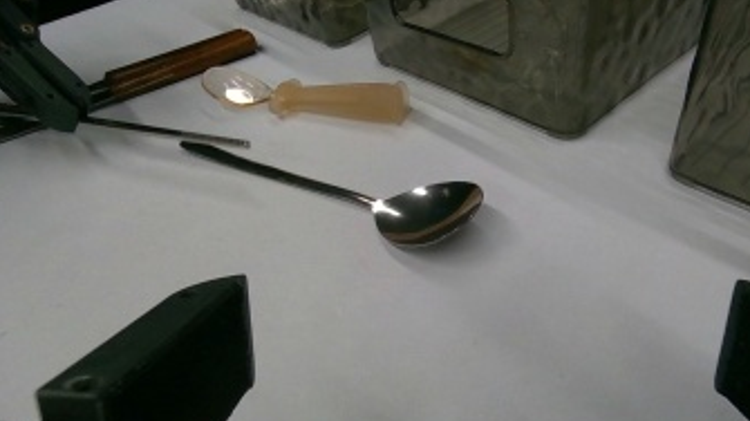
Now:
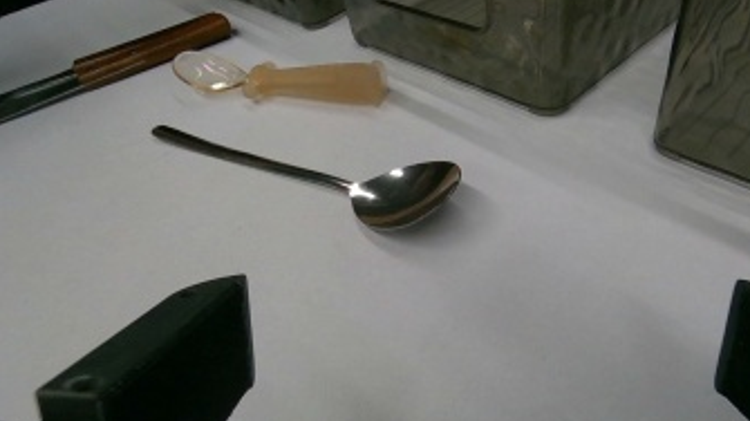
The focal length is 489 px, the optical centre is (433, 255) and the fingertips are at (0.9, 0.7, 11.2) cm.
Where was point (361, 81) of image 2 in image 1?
[384, 101]
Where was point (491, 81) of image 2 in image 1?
[510, 104]
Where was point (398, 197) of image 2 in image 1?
[421, 215]
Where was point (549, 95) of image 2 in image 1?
[567, 119]
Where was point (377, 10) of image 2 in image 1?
[400, 31]
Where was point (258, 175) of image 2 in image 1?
[283, 189]
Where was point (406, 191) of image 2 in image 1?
[429, 209]
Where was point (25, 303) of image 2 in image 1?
[59, 307]
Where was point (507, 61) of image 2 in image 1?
[526, 85]
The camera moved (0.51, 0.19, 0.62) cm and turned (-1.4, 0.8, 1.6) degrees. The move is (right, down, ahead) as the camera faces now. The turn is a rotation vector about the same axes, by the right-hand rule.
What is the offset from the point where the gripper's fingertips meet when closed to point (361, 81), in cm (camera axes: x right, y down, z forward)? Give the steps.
Match in image 1: (384, 101)
Lens distortion: small, but there's too little parallax to triangulate reliably
Depth ≈ 23.9 cm
Right of the camera = (x − centre x) × depth ÷ focal length = (361 − 433) × 23.9 ÷ 489 = -3.5 cm
Down from the camera = (y − centre y) × depth ÷ focal length = (81 − 255) × 23.9 ÷ 489 = -8.5 cm
Offset = (right, down, depth) − fingertips = (-3.5, -8.5, 23.9) − (0.9, 0.7, 11.2) = (-4.4, -9.2, 12.7) cm
Between the fingers? no
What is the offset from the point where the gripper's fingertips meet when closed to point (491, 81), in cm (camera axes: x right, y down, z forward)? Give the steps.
Match in image 1: (510, 104)
Lens distortion: small
Corrected for the turn = (510, 104) rotated by (1.4, -0.8, -1.6) degrees = (499, 89)
Disparity in x = 499 − 491 = 8 px, too small to triangulate
Depth ≈ 22.8 cm
Right of the camera = (x − centre x) × depth ÷ focal length = (491 − 433) × 22.8 ÷ 489 = 2.7 cm
Down from the camera = (y − centre y) × depth ÷ focal length = (81 − 255) × 22.8 ÷ 489 = -8.1 cm
Offset = (right, down, depth) − fingertips = (2.7, -8.1, 22.8) − (0.9, 0.7, 11.2) = (1.8, -8.8, 11.6) cm
Between the fingers? no
